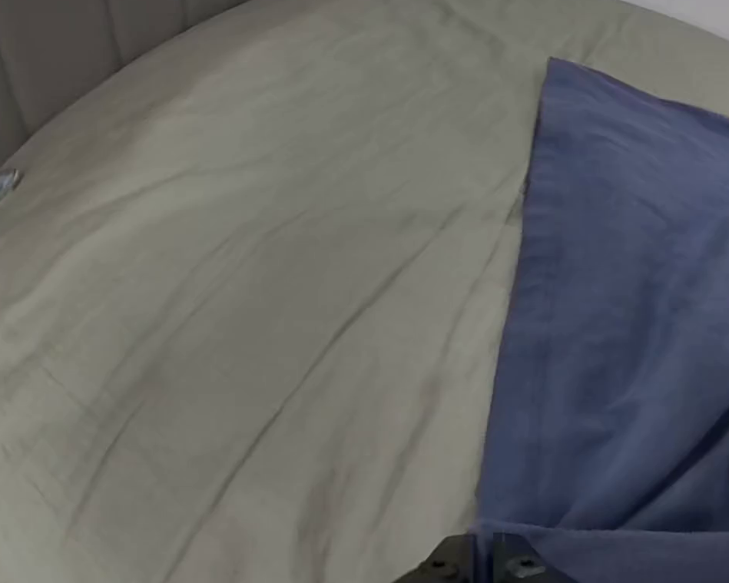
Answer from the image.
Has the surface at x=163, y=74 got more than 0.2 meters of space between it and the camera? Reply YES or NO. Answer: YES
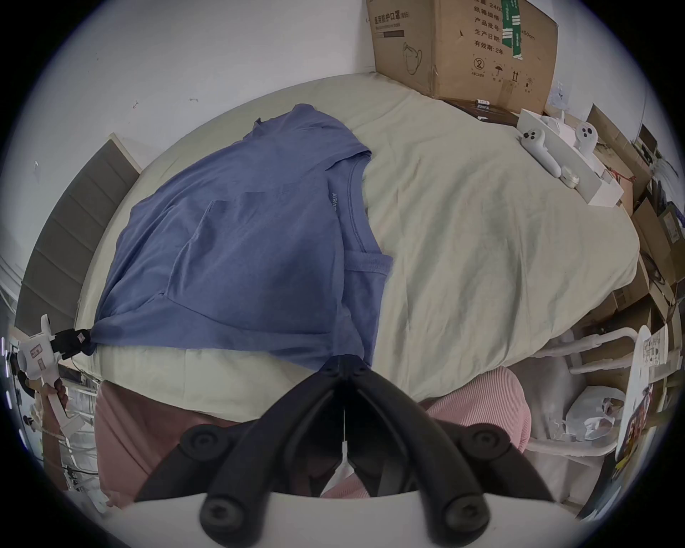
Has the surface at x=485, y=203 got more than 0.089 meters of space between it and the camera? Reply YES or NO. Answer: YES
